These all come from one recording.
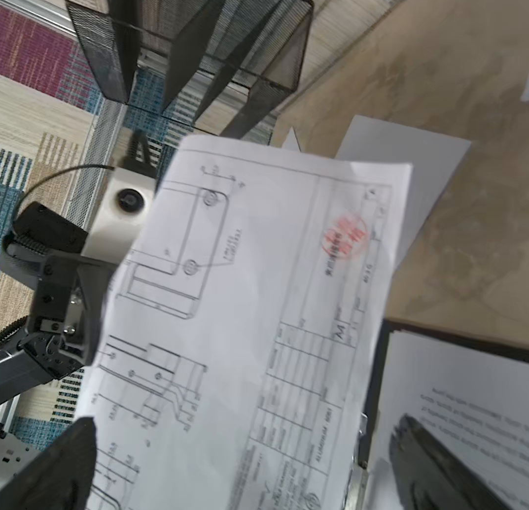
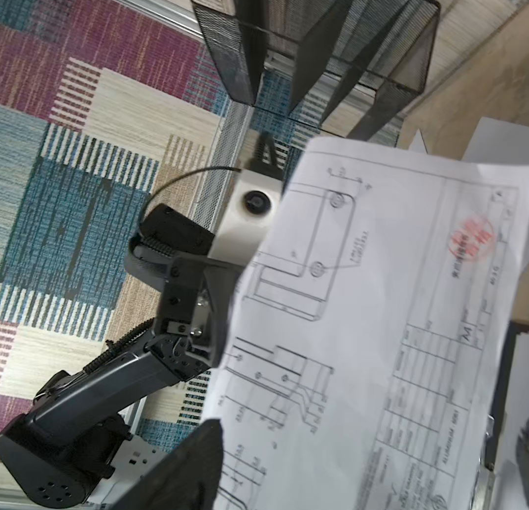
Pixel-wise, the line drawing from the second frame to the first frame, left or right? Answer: Left
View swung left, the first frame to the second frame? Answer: Yes
